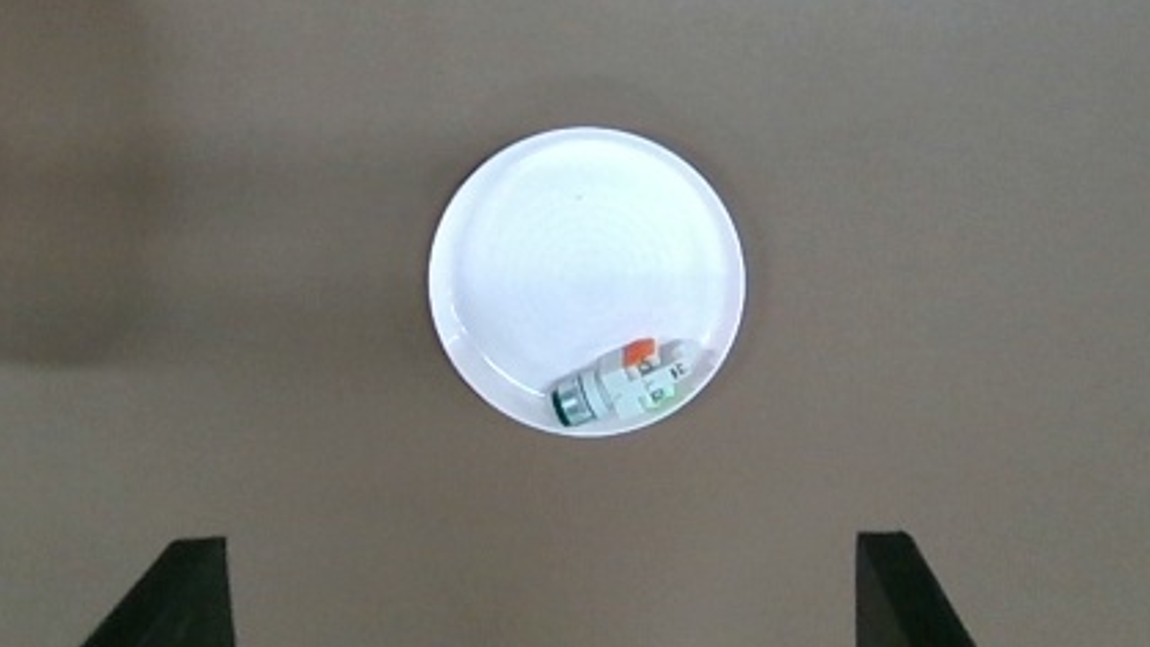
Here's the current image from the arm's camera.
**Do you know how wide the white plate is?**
Approx. 18.4 centimetres.

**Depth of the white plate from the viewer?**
Approx. 62.8 centimetres.

